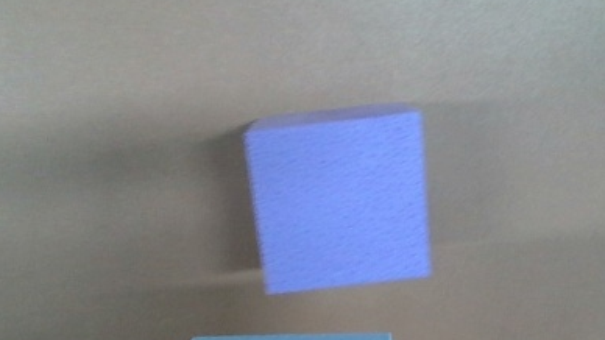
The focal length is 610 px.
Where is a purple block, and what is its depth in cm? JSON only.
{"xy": [337, 175], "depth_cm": 20.2}
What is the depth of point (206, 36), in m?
0.247
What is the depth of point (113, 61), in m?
0.250
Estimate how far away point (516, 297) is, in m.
0.283
